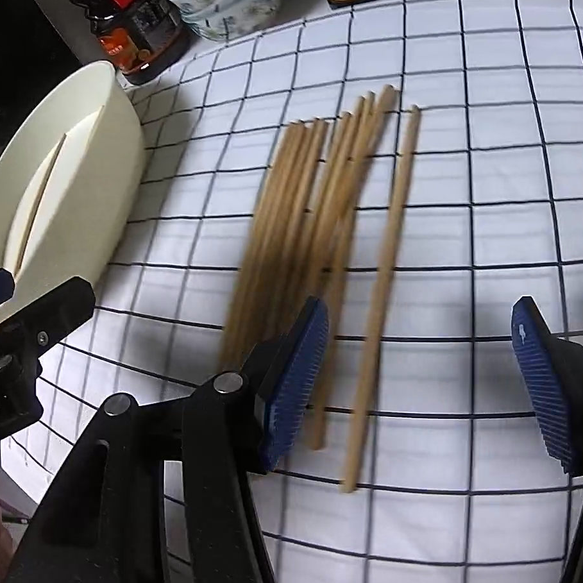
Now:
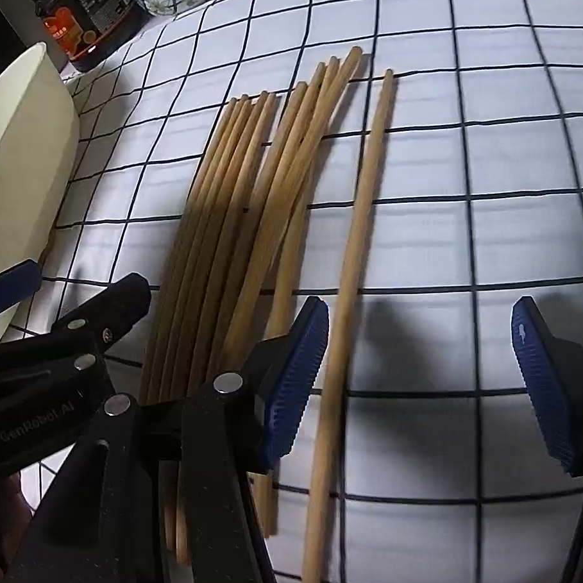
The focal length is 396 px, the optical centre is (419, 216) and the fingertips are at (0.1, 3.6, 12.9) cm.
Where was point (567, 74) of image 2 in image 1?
[551, 109]
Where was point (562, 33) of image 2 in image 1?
[551, 72]
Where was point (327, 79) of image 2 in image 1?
[366, 110]
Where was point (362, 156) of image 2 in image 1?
[394, 173]
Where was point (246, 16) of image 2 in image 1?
[294, 50]
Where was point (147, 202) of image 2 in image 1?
[219, 203]
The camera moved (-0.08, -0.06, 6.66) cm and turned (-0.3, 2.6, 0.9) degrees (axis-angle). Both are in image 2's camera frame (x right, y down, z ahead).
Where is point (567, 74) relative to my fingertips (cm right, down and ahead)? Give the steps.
Same point in image 1: (551, 109)
Lens distortion: too large to triangulate
Depth ≈ 18.8 cm
Right of the camera ≈ 7.8 cm
Down from the camera ≈ -7.5 cm
Offset = (right, down, depth) - fingertips = (7.8, -7.5, 18.8) - (0.1, 3.6, 12.9) = (7.7, -11.1, 5.9) cm
Between the fingers? no
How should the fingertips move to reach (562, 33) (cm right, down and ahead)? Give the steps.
Same point in image 1: (551, 72)
Lens distortion: too large to triangulate
Depth ≈ 20.6 cm
Right of the camera ≈ 8.5 cm
Down from the camera ≈ -10.9 cm
Offset = (right, down, depth) - fingertips = (8.5, -10.9, 20.6) - (0.1, 3.6, 12.9) = (8.4, -14.5, 7.7) cm
Between the fingers? no
